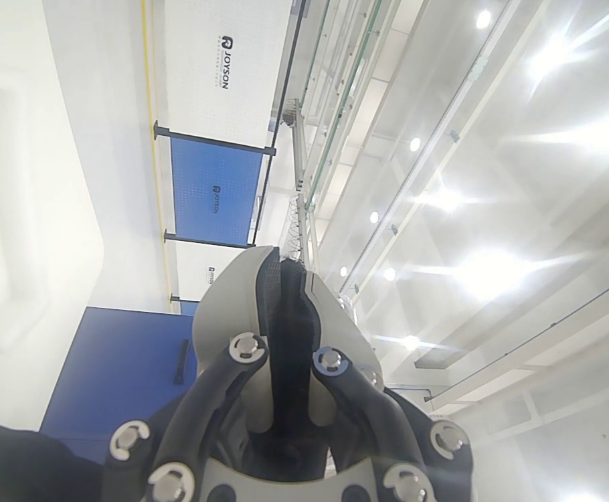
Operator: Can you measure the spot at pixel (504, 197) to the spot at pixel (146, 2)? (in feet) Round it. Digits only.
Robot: 14
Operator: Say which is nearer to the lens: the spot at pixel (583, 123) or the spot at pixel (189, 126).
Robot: spot at pixel (189, 126)
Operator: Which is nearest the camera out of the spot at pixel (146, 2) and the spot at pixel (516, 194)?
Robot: spot at pixel (146, 2)
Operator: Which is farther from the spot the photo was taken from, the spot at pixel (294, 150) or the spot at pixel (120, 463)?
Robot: spot at pixel (294, 150)
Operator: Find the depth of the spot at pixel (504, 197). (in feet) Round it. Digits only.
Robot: 14
